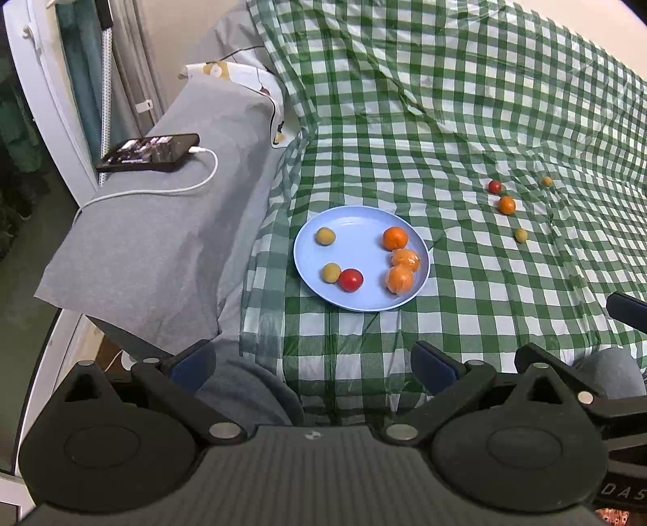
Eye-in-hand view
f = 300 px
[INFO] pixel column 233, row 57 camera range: 57 cm
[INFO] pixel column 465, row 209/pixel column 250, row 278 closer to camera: Pixel column 250, row 278
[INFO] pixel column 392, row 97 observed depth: 62 cm
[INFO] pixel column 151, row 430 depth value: 5 cm
